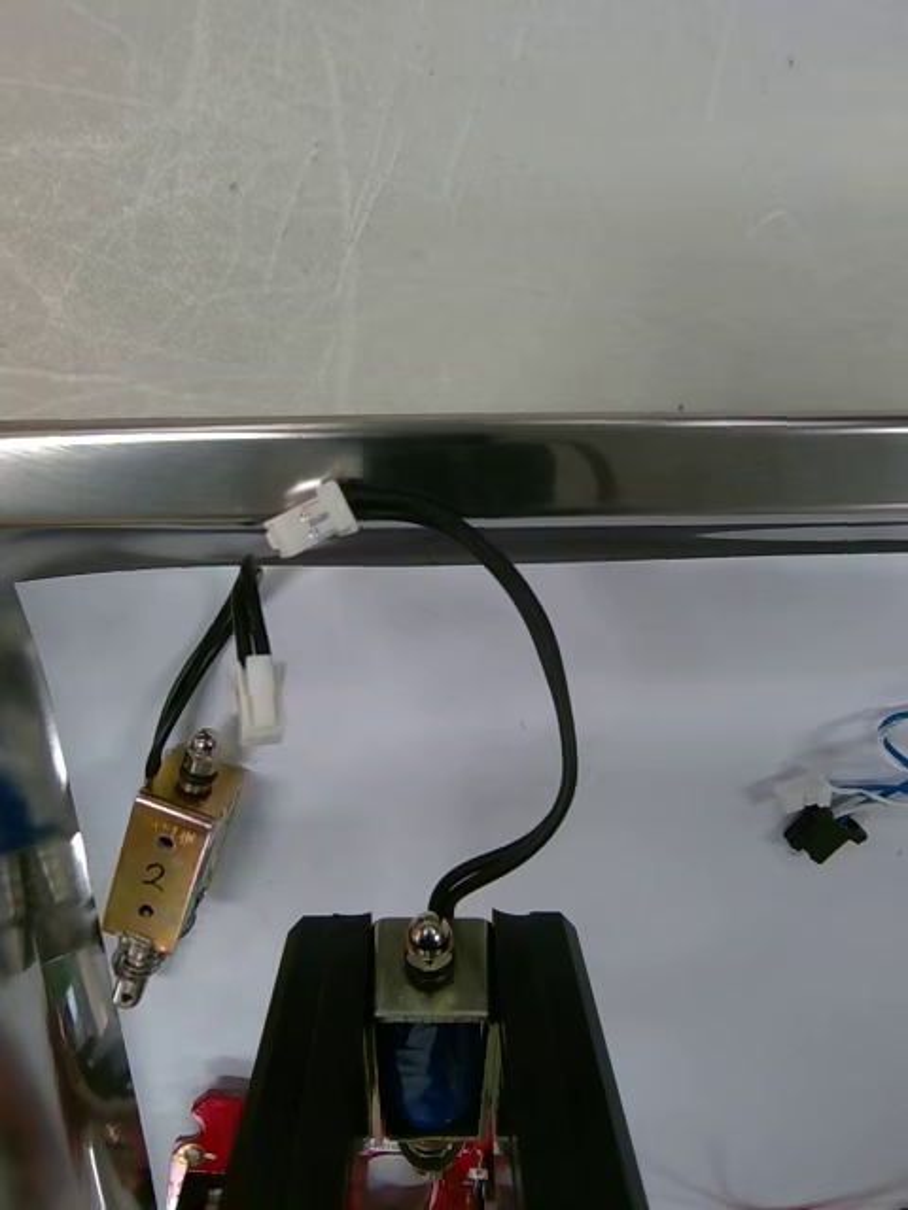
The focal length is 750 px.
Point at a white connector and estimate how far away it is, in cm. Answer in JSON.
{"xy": [313, 515], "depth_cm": 8.6}
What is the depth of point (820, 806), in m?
0.138
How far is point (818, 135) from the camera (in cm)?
10.5
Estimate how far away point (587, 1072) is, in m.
0.076
